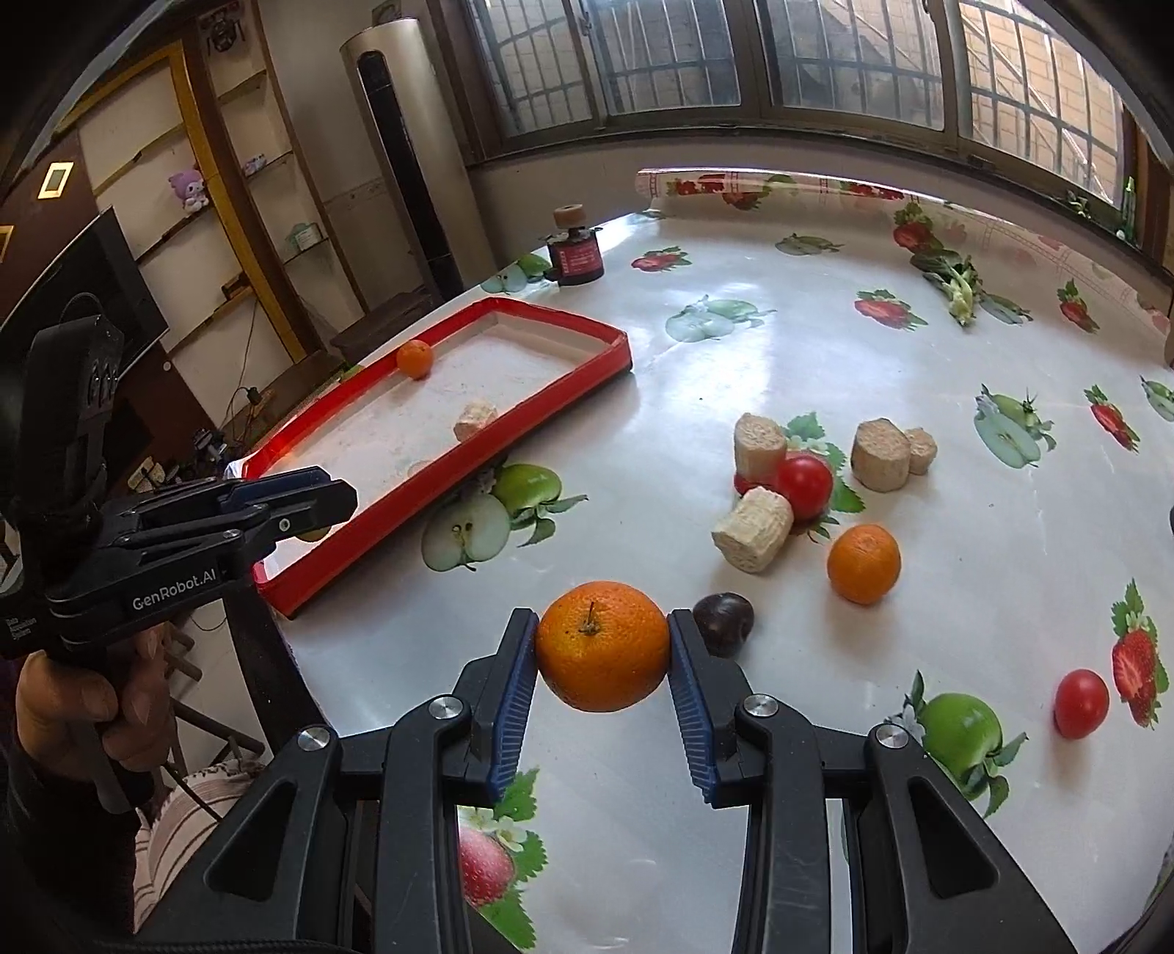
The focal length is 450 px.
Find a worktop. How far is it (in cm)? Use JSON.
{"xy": [734, 368], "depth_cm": 31.0}
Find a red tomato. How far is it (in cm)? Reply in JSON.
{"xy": [806, 485], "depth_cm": 20.0}
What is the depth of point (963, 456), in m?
0.216
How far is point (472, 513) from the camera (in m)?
0.265
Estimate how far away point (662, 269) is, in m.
0.459
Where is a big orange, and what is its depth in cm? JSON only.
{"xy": [602, 646], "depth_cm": 10.4}
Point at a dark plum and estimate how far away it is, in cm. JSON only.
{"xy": [723, 622], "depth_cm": 16.9}
